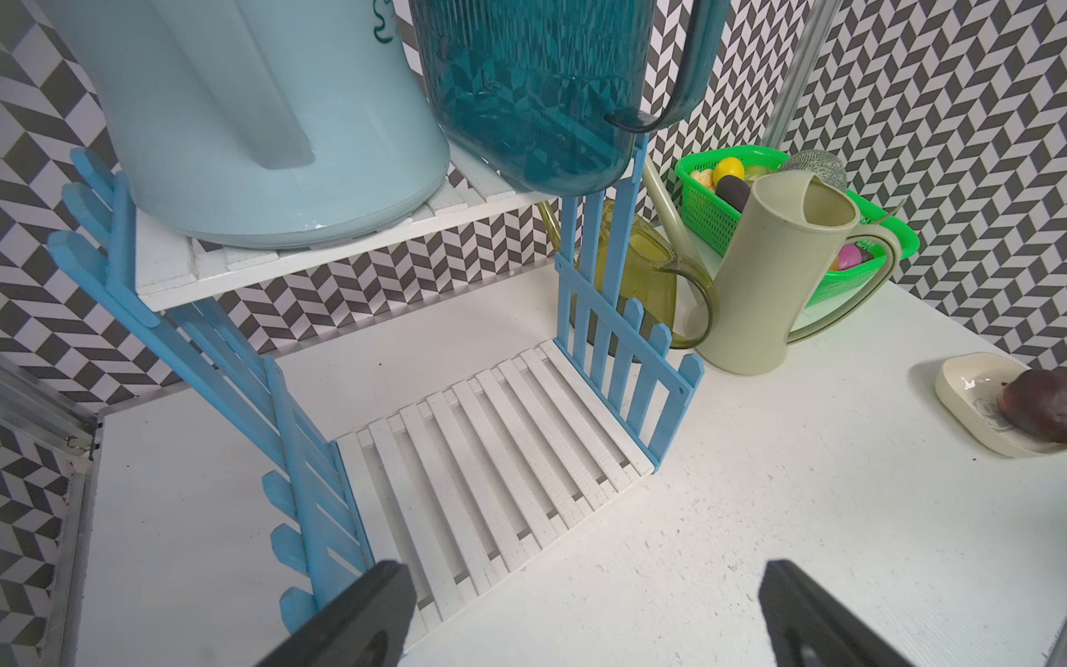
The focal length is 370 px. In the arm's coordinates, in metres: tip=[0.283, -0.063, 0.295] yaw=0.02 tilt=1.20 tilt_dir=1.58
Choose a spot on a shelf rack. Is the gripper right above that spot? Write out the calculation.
Shelf rack: pixel (490, 451)
Spot straight below the gripper: (542, 662)
Offset right in the picture: about -0.062 m
Offset up in the picture: about 0.173 m
Picture right, in the arm's axes = (cos(yaw), sin(yaw)) = (cos(0.02), sin(0.02)) = (1.000, 0.020)
Picture up, in the arm's axes = (-sin(yaw), cos(yaw)) = (-0.020, 1.000)
Move = offset right * picture right + offset up * picture up = -0.062 * (1.000, 0.020) + 0.173 * (-0.020, 1.000) = (-0.065, 0.172) m
New position = tip + move = (0.283, -0.063) + (-0.065, 0.172) = (0.218, 0.109) m
Length of the move = sqrt((-0.065)^2 + 0.172^2) = 0.184 m
Lined up (within 0.02 m)? 0.184 >= 0.02, so no
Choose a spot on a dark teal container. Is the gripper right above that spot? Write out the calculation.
Dark teal container: pixel (520, 86)
Spot straight below the gripper: (542, 662)
Offset right in the picture: about -0.019 m
Offset up in the picture: about 0.184 m
Picture right, in the arm's axes = (cos(yaw), sin(yaw)) = (cos(0.02), sin(0.02)) = (1.000, 0.020)
Picture up, in the arm's axes = (-sin(yaw), cos(yaw)) = (-0.020, 1.000)
Move = offset right * picture right + offset up * picture up = -0.019 * (1.000, 0.020) + 0.184 * (-0.020, 1.000) = (-0.023, 0.184) m
New position = tip + move = (0.283, -0.063) + (-0.023, 0.184) = (0.260, 0.121) m
Length of the move = sqrt((-0.023)^2 + 0.184^2) = 0.185 m
Lined up (within 0.02 m)? 0.185 >= 0.02, so no
